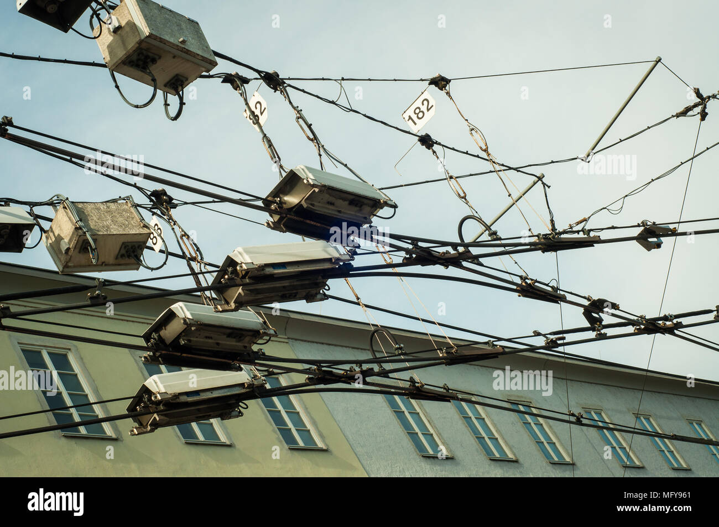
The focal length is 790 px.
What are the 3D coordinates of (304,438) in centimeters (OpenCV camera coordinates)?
(-102, 324, 1475)

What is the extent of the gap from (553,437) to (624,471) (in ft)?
8.16

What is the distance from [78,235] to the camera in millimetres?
7645

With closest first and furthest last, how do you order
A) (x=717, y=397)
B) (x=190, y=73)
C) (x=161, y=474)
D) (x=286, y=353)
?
(x=190, y=73)
(x=161, y=474)
(x=286, y=353)
(x=717, y=397)

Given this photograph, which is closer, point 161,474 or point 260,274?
point 260,274

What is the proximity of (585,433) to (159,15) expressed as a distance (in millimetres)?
17339

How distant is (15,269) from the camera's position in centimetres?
1293

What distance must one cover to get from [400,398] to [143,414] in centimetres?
984

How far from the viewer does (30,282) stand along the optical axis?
1322 centimetres

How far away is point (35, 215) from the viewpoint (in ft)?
27.5

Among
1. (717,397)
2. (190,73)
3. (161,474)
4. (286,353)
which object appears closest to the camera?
(190,73)

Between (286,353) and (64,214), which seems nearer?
(64,214)

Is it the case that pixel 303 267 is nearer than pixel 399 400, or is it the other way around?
pixel 303 267

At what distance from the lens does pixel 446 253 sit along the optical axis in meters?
9.34

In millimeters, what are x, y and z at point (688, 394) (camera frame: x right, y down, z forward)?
(10977, 4376, 26531)

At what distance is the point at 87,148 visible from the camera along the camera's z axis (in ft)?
25.0

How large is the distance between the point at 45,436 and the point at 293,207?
586cm

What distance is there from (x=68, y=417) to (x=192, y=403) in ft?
14.6

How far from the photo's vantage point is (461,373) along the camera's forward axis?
19.6 metres

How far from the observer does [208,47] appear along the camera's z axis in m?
7.67

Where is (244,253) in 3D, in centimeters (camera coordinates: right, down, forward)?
(-113, -10, 784)

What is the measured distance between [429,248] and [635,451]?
611 inches

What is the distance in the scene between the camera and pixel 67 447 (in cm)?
1152
